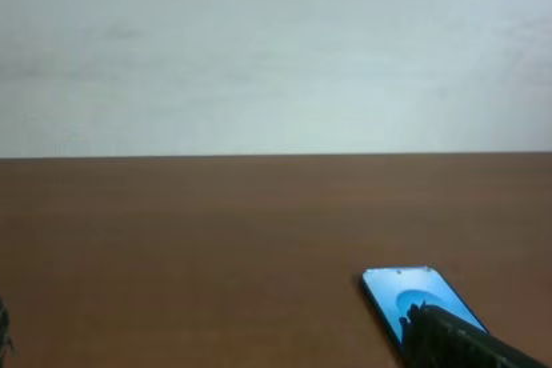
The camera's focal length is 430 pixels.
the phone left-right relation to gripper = Right.
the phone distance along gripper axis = 22.5 centimeters.
